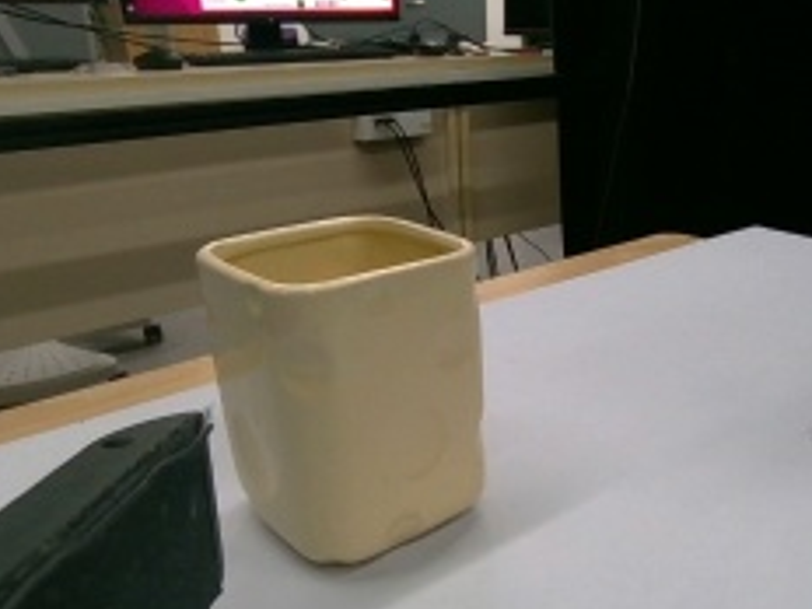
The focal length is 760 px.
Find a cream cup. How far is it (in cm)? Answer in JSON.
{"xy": [341, 383], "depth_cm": 24.2}
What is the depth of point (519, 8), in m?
2.237
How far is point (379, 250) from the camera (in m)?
0.310
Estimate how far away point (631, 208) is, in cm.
165.2
